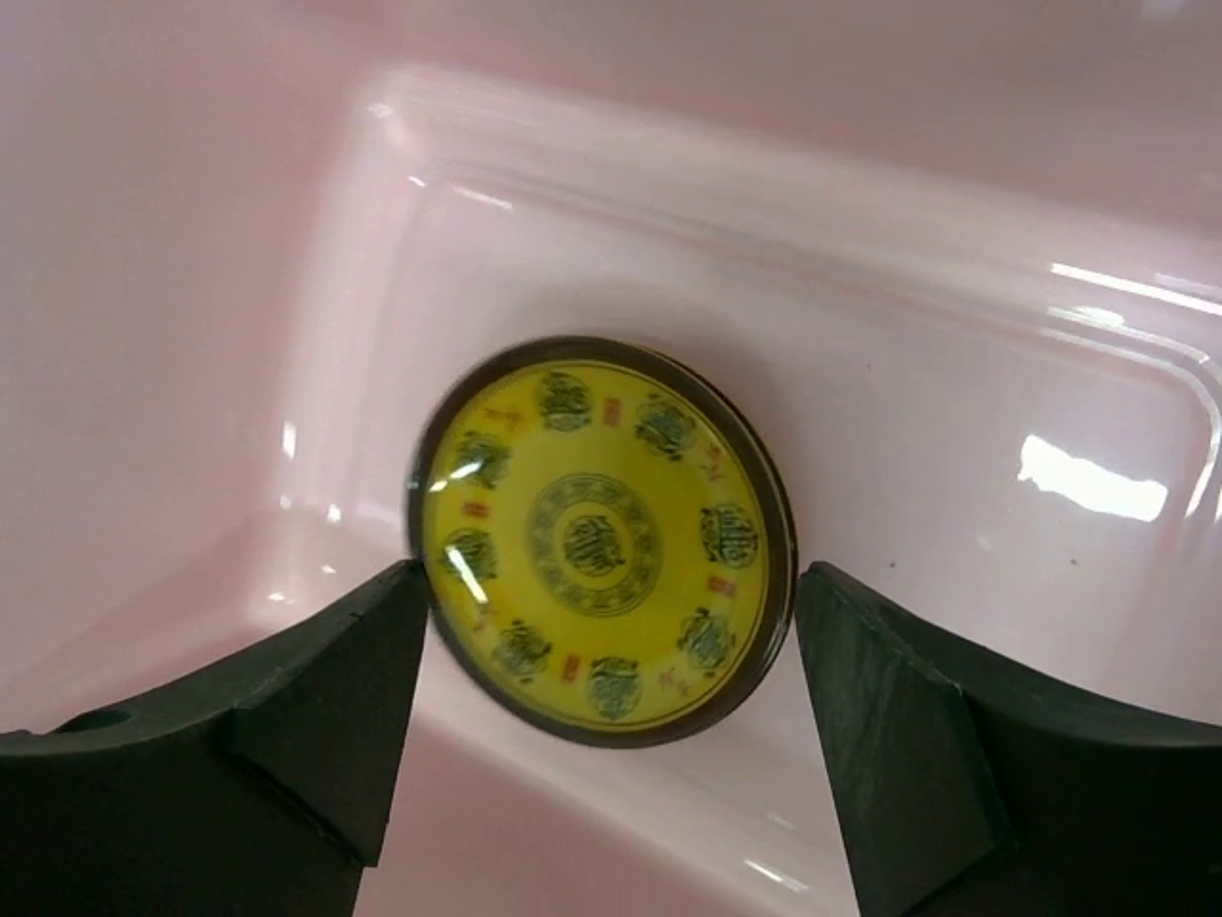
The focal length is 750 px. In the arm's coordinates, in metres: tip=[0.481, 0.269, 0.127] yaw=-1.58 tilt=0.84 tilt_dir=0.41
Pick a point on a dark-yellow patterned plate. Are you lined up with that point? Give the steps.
Dark-yellow patterned plate: at (602, 539)
Where the gripper would land if lowered vertically: (750, 500)
Offset right in the image ≈ -0.055 m
Offset up in the image ≈ -0.018 m
Image right, in the arm's axes = (cos(yaw), sin(yaw)) = (cos(-1.58), sin(-1.58)) = (-0.009, -1.000)
Image up, in the arm's axes = (-sin(yaw), cos(yaw)) = (1.000, -0.009)
Move = offset right × image right + offset up × image up = -0.055 × (-0.009, -1.000) + (-0.018) × (1.000, -0.009) = (-0.018, 0.055) m
Goal = tip + move = (0.481, 0.269) + (-0.018, 0.055) = (0.463, 0.324) m
Length of the move = √((-0.018)² + 0.055²) = 0.058 m
Lined up (within 0.02 m)? 0.058 ≥ 0.02, so no
